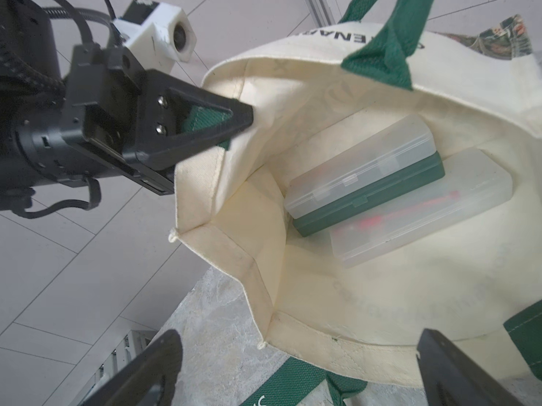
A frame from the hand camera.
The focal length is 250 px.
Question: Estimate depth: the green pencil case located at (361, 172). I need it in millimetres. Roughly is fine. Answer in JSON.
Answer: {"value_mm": 294}

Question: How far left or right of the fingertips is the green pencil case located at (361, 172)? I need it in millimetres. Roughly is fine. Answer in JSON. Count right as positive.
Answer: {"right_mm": 70}

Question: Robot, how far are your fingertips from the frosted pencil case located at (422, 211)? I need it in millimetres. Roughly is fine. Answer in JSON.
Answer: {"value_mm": 234}

